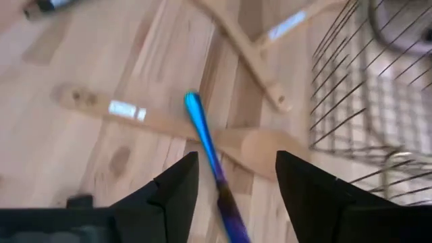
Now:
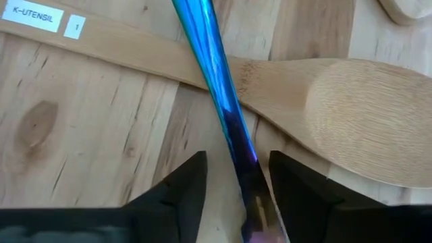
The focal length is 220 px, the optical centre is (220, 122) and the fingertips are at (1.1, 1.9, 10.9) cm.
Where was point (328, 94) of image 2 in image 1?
[251, 143]
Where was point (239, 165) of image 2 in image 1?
[216, 173]
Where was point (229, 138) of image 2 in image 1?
[210, 162]
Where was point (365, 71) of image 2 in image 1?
[266, 133]
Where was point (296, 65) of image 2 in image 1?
[238, 131]
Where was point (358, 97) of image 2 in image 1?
[263, 144]
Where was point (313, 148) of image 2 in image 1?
[246, 165]
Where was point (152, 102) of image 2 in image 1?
[175, 148]
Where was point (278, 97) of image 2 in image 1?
[230, 144]
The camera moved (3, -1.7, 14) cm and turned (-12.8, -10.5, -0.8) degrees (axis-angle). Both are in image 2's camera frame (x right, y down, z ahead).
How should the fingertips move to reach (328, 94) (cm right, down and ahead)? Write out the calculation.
Same point in image 1: (251, 143)
Lens distortion: small
Corrected for the turn = (251, 143) rotated by (12.8, 10.5, 0.8) degrees = (294, 94)
Parallax in x = 294 − 328 = -34 px
Pixels from centre = 294 − 220 = 74 px
Depth = (focal length × move right − pixels from centre × move ahead) / parallax = (220 × 3 − 74 × 14) / (-34) = (660 − 1036) / (-34) = -376 / (-34) = 11.1 cm
Right of the camera = (x − centre x) × depth / focal length = (328 − 220) × 11.1 / 220 = 5.4 cm
Down from the camera = (y − centre y) × depth / focal length = (94 − 122) × 11.1 / 220 = -1.4 cm
From the fingertips = (right, down, depth) − fingertips = (5.4, -1.4, 11.1) − (1.1, 1.9, 10.9) = (4.3, -3.3, 0.2) cm
Between the fingers? no
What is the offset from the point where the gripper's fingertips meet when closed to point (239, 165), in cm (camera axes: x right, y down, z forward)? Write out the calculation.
Same point in image 1: (216, 173)
Lens distortion: small
Corrected for the turn = (216, 173) rotated by (12.8, 10.5, 0.8) degrees = (256, 123)
Parallax in y = 123 − 165 = -42 px
Pixels from centre = 123 − 122 = 1 px
Depth = (focal length × move down − pixels from centre × move ahead) / parallax = (220 × (-1.7) − 1 × 14) / (-42) = (-374 − 14) / (-42) = -388 / (-42) = 9.2 cm
Right of the camera = (x − centre x) × depth / focal length = (239 − 220) × 9.2 / 220 = 0.8 cm
Down from the camera = (y − centre y) × depth / focal length = (165 − 122) × 9.2 / 220 = 1.8 cm
From the fingertips = (right, down, depth) − fingertips = (0.8, 1.8, 9.2) − (1.1, 1.9, 10.9) = (-0.3, -0.1, -1.7) cm
Between the fingers? yes
